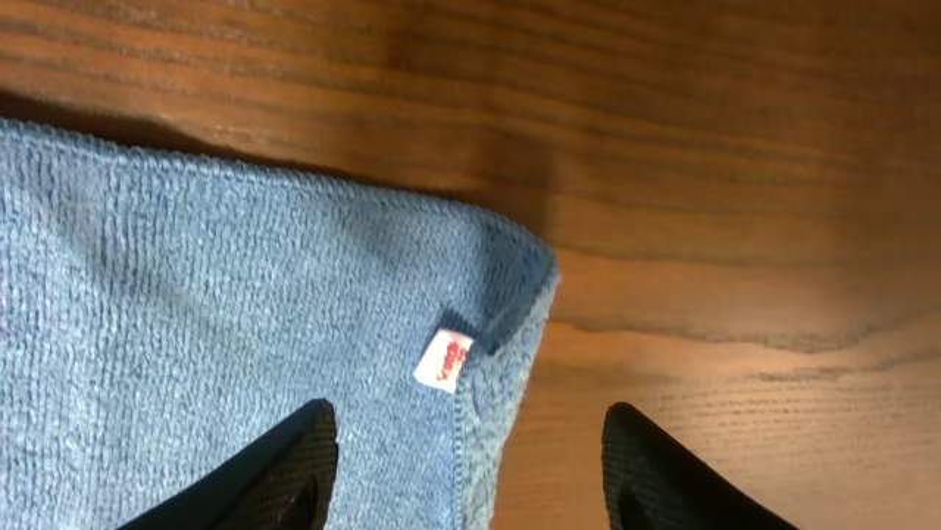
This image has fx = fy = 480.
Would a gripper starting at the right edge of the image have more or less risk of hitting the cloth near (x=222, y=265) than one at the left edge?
less

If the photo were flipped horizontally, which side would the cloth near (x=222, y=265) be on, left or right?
right

